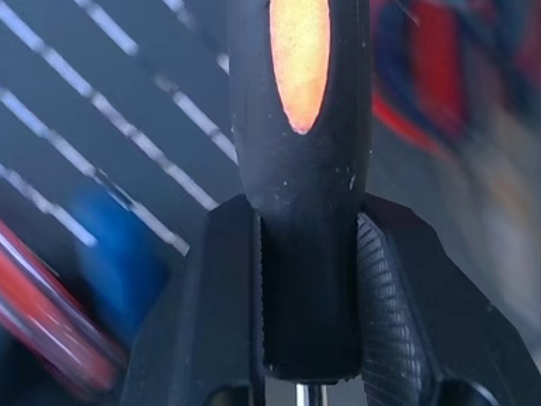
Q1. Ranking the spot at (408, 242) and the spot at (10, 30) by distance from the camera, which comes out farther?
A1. spot at (10, 30)

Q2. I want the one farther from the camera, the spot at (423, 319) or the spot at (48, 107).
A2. spot at (48, 107)

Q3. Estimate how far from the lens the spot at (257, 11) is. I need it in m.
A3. 0.081

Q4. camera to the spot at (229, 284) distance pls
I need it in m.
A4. 0.071

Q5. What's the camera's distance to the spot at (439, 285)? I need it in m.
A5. 0.070

